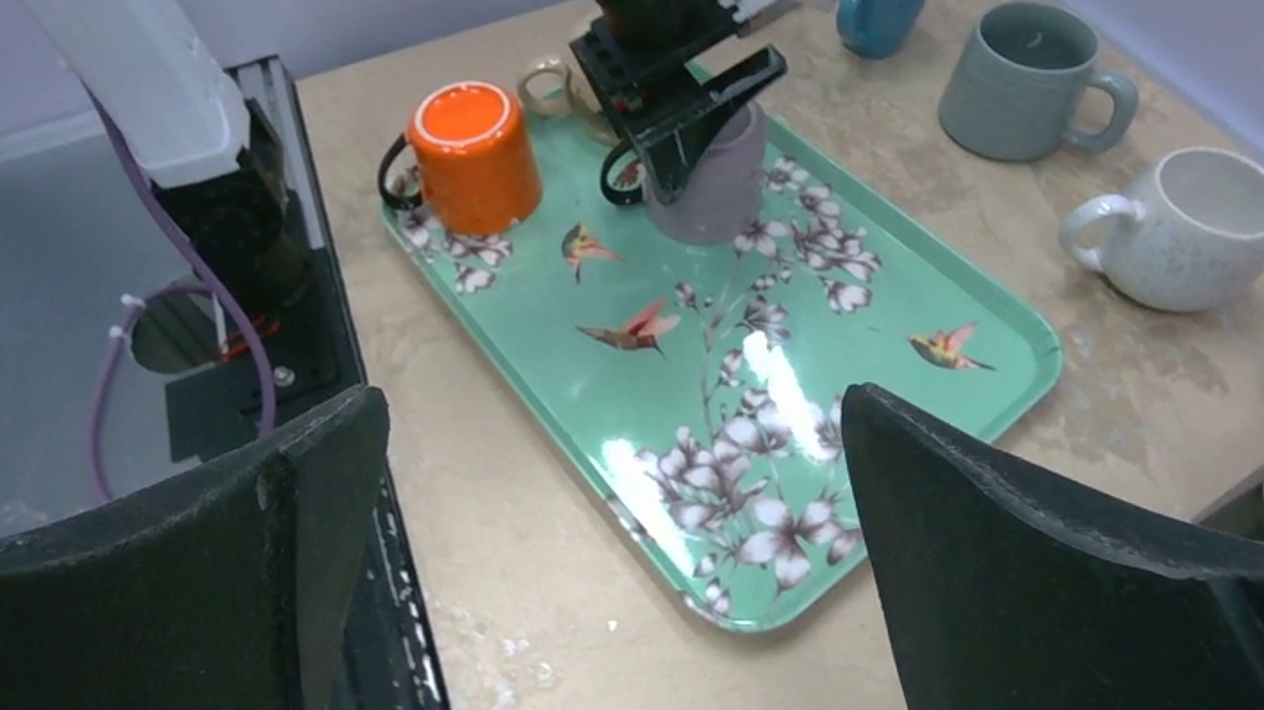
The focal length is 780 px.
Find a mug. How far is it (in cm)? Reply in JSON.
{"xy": [1223, 234], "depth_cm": 46.1}
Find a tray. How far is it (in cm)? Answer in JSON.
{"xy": [678, 352], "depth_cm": 53.2}
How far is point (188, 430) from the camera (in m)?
0.514
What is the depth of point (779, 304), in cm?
54.9
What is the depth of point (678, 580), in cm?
43.9
